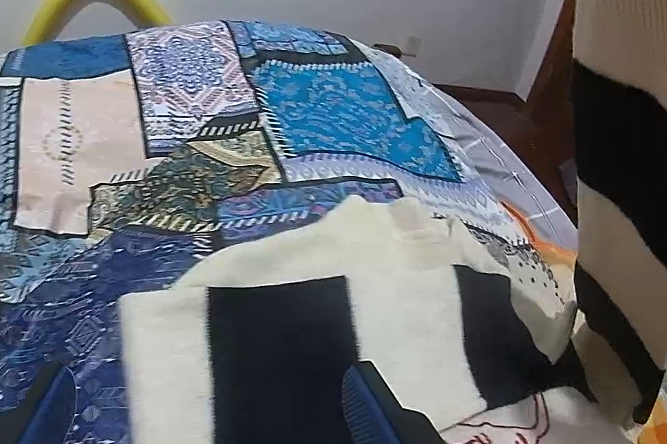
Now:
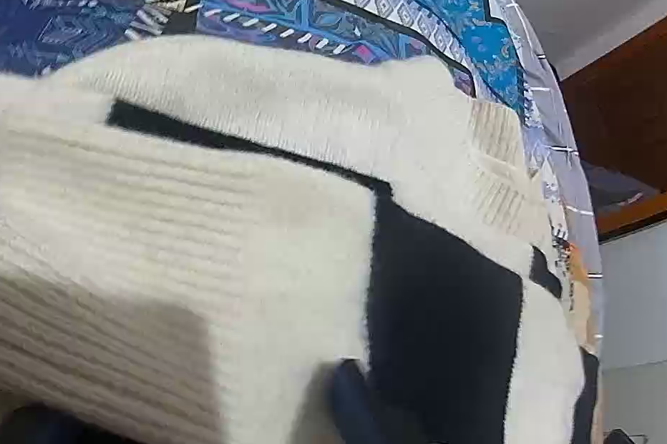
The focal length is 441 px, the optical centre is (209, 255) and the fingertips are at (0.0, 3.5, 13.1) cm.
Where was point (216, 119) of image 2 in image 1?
[253, 281]
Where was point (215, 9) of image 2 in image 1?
[230, 222]
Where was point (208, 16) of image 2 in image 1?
[227, 228]
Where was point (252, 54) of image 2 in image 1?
[257, 245]
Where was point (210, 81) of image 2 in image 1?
[243, 266]
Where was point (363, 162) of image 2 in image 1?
[328, 273]
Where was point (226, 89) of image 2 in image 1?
[251, 266]
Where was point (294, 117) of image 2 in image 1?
[287, 267]
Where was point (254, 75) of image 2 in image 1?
[261, 255]
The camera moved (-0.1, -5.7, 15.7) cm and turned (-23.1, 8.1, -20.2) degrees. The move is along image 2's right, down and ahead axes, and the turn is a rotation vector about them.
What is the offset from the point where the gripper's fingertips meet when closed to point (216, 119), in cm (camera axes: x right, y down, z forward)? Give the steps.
Same point in image 1: (253, 281)
Lens distortion: too large to triangulate
Estimated depth ≈ 13.8 cm
Right of the camera = (x - centre x) * depth / focal length = (216 - 209) * 13.8 / 441 = 0.2 cm
Down from the camera = (y - centre y) * depth / focal length = (119 - 255) * 13.8 / 441 = -4.3 cm
From the fingertips = (right, down, depth) - fingertips = (0.2, -4.3, 13.8) - (0.0, 3.5, 13.1) = (0.2, -7.8, 0.7) cm
Between the fingers? no
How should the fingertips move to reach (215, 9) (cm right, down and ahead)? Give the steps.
Same point in image 1: (230, 222)
Lens distortion: too large to triangulate
Estimated depth ≈ 20.5 cm
Right of the camera ≈ 0.3 cm
Down from the camera ≈ -12.8 cm
From the fingertips = (right, down, depth) - fingertips = (0.3, -12.8, 20.5) - (0.0, 3.5, 13.1) = (0.3, -16.3, 7.4) cm
Between the fingers? no
